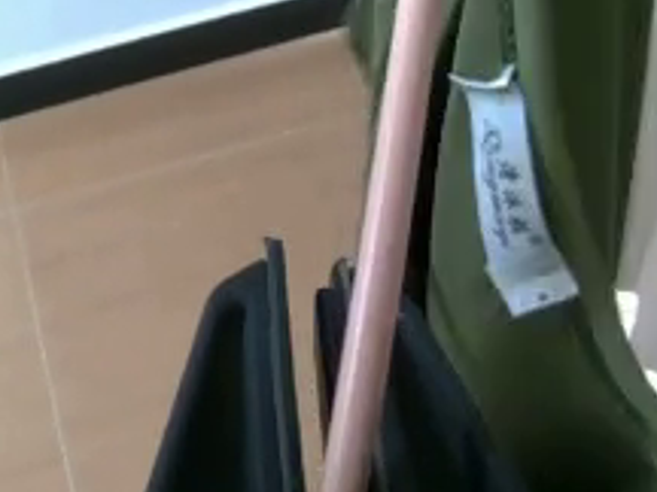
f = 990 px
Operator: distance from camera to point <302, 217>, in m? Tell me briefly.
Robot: It's roughly 1.7 metres from the lens.
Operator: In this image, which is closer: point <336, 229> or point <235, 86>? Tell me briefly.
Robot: Going with point <336, 229>.
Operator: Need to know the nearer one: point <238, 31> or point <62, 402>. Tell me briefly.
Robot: Point <62, 402> is in front.
